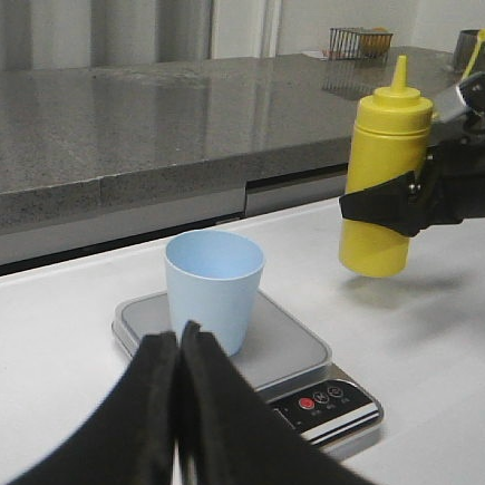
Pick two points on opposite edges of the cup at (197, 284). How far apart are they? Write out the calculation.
Actual size ≈ 6.5 cm
Endpoints: (166, 277), (253, 299)
Size in pixels = sqrt((253 - 166)^2 + (299 - 277)^2) = 90 px
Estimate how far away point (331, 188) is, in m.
0.824
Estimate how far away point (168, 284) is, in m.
0.412
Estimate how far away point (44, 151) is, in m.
0.672
